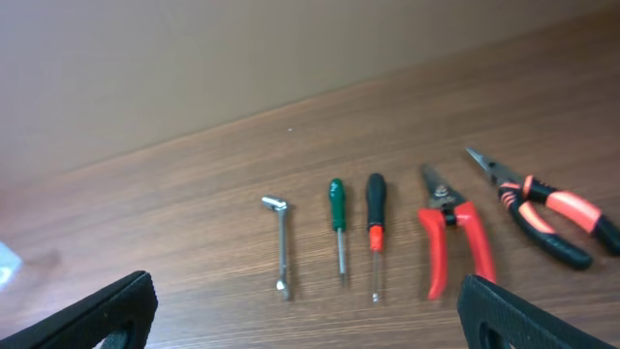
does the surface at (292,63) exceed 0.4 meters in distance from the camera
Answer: yes
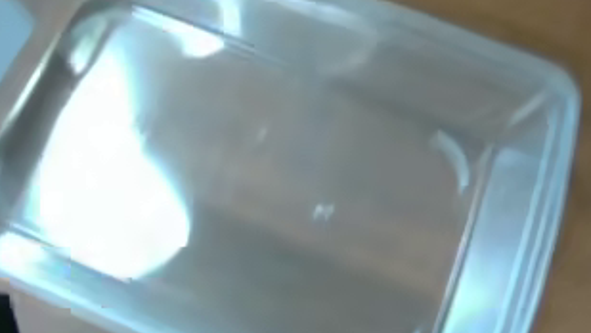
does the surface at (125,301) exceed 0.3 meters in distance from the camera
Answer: yes
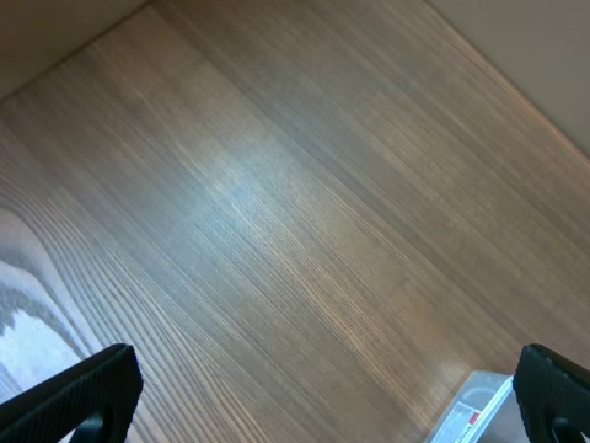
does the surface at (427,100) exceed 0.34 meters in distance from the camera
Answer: yes
